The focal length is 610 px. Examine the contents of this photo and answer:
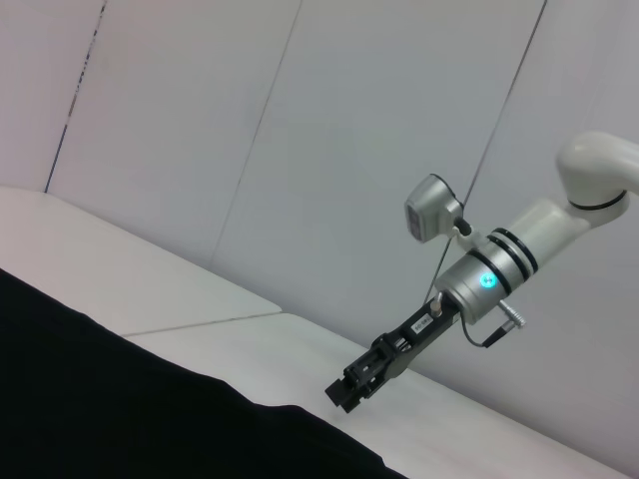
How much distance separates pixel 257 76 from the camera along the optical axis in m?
1.002

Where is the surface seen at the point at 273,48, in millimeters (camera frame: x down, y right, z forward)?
(-317, -64, 991)

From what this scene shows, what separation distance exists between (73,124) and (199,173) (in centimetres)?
27.3

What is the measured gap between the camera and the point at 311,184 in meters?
0.973

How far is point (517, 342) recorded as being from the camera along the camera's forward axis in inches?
34.12

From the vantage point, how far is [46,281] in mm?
698

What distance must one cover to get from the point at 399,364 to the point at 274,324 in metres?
0.296

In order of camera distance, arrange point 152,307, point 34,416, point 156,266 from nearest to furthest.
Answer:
point 34,416 → point 152,307 → point 156,266

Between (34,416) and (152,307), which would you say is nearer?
(34,416)

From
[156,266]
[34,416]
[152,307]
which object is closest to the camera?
[34,416]

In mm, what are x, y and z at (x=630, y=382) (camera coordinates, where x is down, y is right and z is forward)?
(186, 423, 818)

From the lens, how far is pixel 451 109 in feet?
2.932

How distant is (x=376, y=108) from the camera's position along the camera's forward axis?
93.3cm

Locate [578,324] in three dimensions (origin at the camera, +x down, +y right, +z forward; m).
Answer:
(0.112, 0.364, 0.840)

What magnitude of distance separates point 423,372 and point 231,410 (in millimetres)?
442

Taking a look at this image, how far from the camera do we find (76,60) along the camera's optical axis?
1088 mm

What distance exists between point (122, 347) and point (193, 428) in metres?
0.149

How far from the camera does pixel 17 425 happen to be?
1.340 ft

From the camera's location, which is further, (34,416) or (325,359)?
(325,359)

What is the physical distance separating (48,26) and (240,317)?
0.609m

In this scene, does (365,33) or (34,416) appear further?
(365,33)

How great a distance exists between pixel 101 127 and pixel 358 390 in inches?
29.60

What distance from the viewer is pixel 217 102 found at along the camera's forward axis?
1.029 metres
